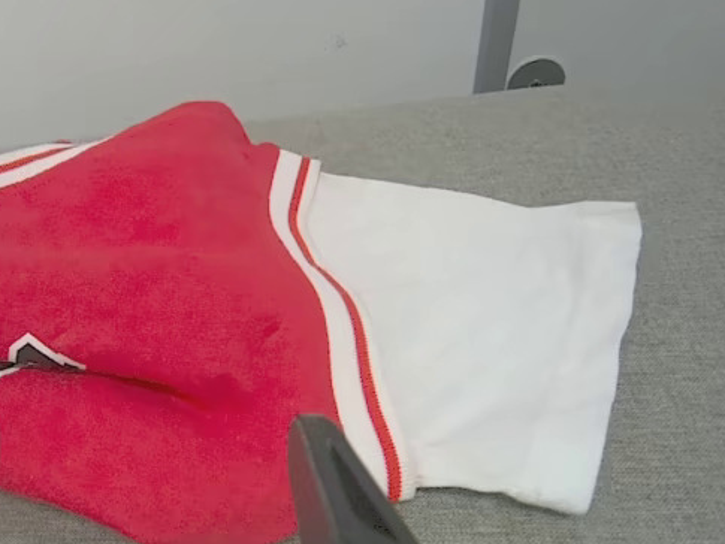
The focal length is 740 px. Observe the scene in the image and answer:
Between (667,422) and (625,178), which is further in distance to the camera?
(625,178)

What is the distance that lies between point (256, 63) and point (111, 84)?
0.116 metres

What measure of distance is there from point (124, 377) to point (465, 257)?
141 mm

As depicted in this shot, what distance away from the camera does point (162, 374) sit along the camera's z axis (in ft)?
0.621

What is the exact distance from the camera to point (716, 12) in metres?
0.689

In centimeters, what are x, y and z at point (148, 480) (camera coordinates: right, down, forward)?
(-5.4, 5.4, 18.4)

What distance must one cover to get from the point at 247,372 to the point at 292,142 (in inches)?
8.13

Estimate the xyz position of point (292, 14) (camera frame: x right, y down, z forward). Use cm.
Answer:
(-5.4, -19.1, 57.9)

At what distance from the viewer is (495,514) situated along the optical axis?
21.2 centimetres

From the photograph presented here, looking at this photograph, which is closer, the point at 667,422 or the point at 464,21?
the point at 667,422

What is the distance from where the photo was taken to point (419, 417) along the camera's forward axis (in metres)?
0.232

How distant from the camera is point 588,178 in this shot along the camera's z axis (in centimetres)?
34.5

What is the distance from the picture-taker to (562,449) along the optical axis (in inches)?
8.93

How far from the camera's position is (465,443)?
0.226 metres

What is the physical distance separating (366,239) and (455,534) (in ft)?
0.402

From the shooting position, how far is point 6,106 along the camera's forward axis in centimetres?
57.5

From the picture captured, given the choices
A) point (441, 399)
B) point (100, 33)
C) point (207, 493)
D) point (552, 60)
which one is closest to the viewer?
point (207, 493)

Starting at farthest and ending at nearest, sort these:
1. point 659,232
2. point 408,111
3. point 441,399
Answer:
point 408,111 → point 659,232 → point 441,399

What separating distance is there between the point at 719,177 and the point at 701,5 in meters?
0.387

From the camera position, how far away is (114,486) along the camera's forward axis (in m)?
0.183

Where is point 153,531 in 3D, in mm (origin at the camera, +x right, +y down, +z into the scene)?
(-53, 68, 184)

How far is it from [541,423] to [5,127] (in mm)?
522

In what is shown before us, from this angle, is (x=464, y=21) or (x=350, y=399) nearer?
(x=350, y=399)
